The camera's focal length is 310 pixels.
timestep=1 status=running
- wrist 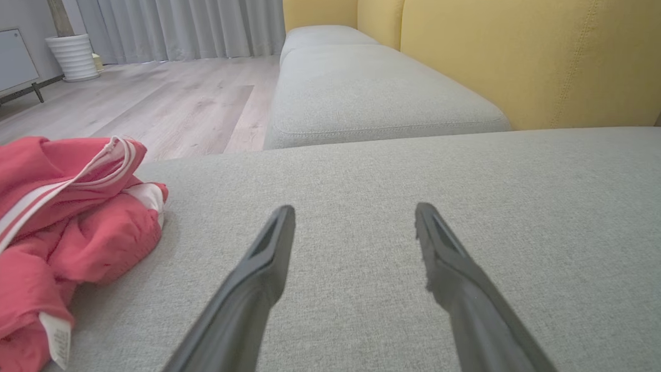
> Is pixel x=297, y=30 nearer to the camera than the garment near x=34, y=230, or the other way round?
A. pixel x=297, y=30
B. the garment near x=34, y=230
B.
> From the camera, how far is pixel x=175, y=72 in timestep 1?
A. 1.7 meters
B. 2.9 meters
B.
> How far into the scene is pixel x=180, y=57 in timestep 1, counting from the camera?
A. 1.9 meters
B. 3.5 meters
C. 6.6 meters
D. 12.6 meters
B.
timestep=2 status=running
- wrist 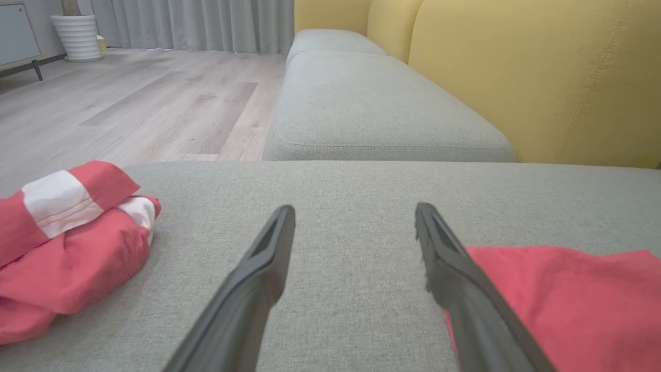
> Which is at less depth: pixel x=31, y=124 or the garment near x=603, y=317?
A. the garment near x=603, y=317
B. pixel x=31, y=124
A.
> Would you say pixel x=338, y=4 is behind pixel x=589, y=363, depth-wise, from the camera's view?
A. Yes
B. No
A.
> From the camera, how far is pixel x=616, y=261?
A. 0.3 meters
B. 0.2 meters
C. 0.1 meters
B.
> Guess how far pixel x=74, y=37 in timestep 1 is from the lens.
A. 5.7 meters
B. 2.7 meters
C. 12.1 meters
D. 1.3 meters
B.
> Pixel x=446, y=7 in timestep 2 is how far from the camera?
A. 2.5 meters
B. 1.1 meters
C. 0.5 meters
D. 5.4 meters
B.
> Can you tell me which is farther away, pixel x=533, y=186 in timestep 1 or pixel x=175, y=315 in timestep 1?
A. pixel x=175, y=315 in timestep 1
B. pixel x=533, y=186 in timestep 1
B.
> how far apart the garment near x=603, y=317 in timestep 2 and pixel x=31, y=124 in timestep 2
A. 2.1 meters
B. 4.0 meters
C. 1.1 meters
A.
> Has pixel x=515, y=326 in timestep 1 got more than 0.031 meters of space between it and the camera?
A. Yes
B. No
A.
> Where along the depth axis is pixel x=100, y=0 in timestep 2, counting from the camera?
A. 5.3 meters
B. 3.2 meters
B.
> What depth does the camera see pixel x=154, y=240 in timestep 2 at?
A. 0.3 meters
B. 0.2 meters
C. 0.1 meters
A.
